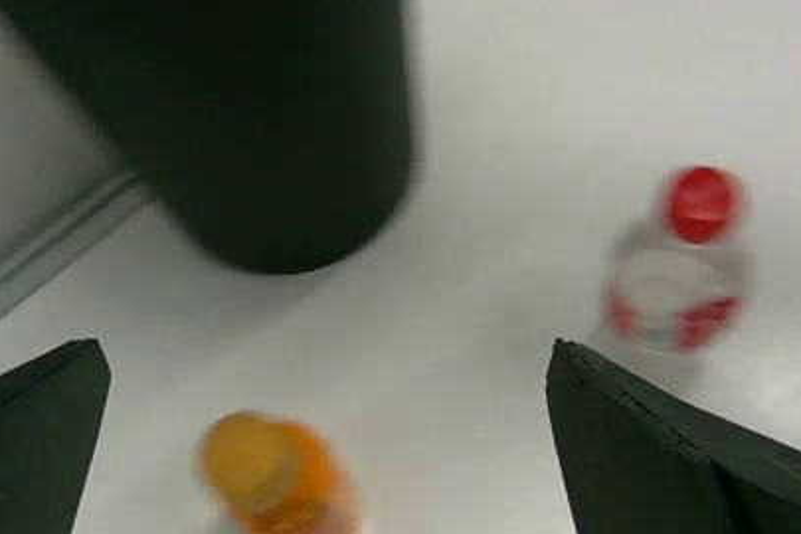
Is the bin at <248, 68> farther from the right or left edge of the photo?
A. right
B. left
A. right

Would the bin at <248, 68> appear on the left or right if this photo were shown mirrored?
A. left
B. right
B. right

